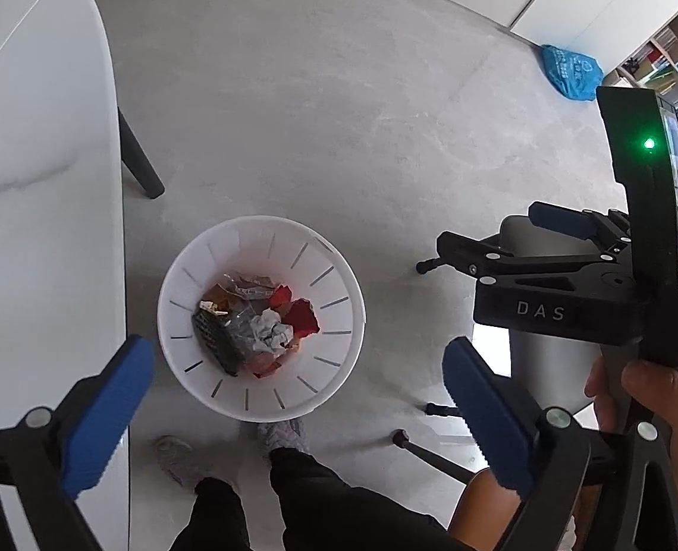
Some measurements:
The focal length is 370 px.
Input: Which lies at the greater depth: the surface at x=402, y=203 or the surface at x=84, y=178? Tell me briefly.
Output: The surface at x=402, y=203, I'd say.
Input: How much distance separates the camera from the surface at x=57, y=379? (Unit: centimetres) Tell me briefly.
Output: Roughly 16.7 centimetres from the viewpoint.
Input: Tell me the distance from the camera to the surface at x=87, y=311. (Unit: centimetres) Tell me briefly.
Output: Close to 18.1 centimetres.
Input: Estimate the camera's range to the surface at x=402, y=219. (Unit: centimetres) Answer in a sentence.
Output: I'd say 111.9 centimetres.
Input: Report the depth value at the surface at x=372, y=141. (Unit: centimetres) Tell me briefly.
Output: Approximately 114.8 centimetres.
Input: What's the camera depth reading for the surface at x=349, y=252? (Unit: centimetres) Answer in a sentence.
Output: The surface at x=349, y=252 sits about 104.8 centimetres away.
